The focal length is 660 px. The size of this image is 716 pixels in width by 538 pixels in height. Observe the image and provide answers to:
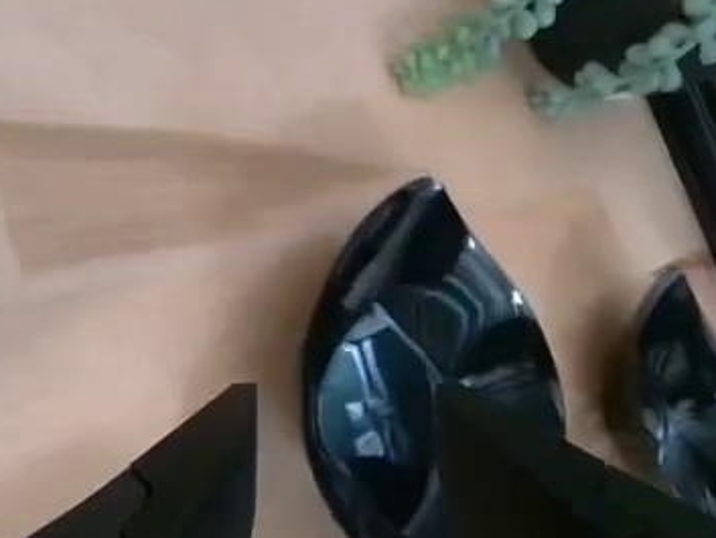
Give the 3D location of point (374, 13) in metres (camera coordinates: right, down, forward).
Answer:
(0.005, -0.083, 0.219)

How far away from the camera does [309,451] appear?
0.123 metres

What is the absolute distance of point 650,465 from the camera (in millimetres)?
225

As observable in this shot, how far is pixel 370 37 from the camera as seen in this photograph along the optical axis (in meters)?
0.213

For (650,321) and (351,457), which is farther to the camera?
(650,321)

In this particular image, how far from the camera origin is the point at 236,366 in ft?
0.457

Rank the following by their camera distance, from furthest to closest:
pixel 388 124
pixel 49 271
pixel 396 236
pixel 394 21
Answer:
pixel 394 21
pixel 388 124
pixel 396 236
pixel 49 271

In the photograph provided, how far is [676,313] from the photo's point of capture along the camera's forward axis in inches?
9.63

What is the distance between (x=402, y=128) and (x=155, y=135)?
9.0cm

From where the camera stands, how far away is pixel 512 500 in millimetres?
77

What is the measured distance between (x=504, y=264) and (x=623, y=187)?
12.2cm

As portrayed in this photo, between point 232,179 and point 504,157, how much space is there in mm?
126

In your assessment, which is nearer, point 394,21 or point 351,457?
point 351,457

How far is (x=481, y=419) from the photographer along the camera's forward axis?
0.090 meters

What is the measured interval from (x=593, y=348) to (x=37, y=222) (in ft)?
0.656

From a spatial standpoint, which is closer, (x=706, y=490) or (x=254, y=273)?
(x=254, y=273)

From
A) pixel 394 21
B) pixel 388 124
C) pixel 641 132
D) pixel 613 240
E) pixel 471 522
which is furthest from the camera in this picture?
pixel 641 132

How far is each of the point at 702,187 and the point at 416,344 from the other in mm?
282

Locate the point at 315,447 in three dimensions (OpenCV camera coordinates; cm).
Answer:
(-0.8, 3.4, 12.2)

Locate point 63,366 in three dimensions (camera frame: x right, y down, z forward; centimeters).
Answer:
(-5.3, 1.8, 11.3)

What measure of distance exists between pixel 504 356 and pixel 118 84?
10.9cm

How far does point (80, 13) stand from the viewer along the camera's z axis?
0.140 meters

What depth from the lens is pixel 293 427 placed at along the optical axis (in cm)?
14.5
